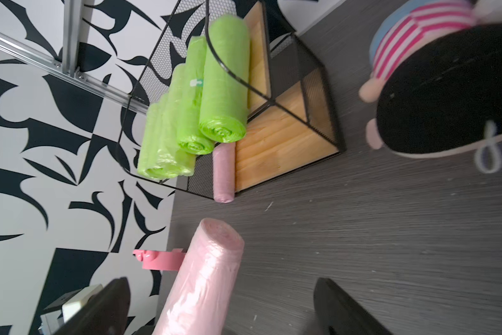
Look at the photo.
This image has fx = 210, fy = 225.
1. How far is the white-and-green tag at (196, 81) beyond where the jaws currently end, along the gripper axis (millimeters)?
218
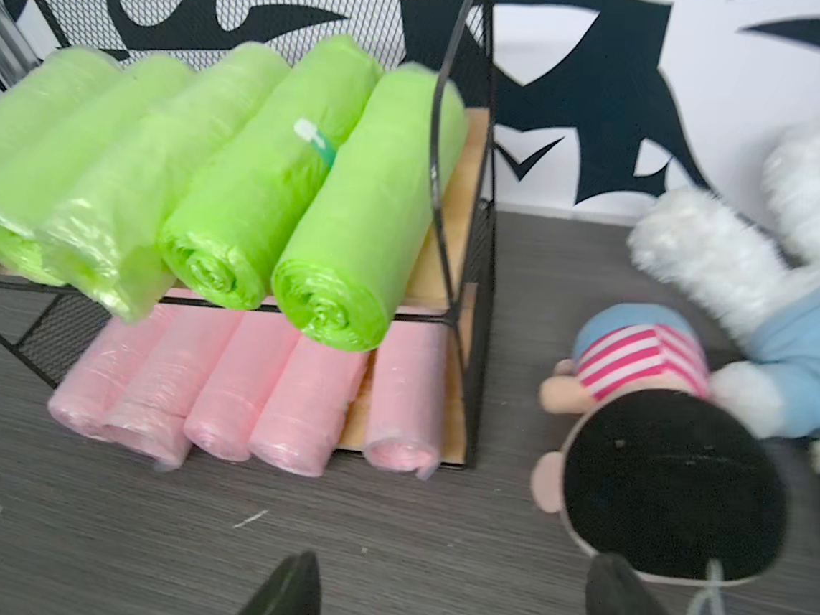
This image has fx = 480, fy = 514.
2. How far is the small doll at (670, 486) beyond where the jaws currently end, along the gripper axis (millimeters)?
108
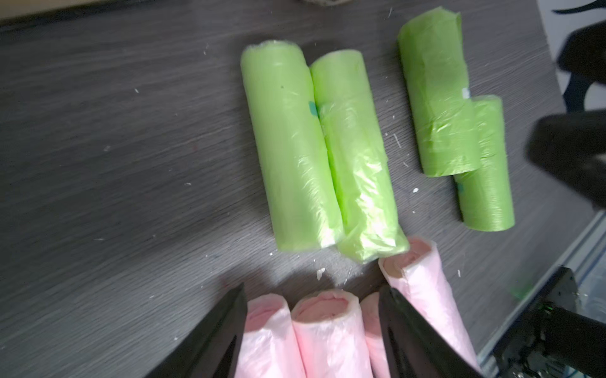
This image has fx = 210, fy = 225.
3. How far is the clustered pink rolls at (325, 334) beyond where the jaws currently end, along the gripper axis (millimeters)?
24
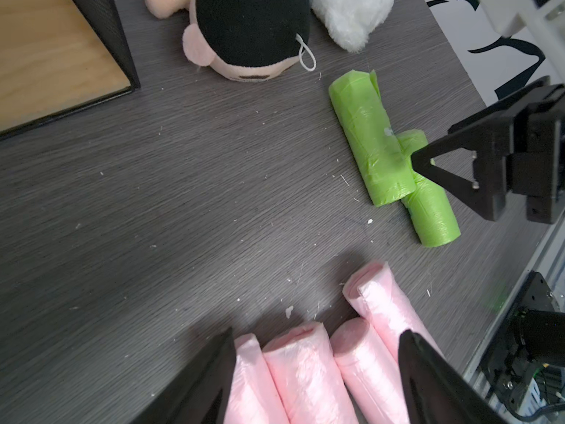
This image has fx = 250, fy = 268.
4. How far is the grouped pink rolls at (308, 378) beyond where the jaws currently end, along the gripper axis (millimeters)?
52
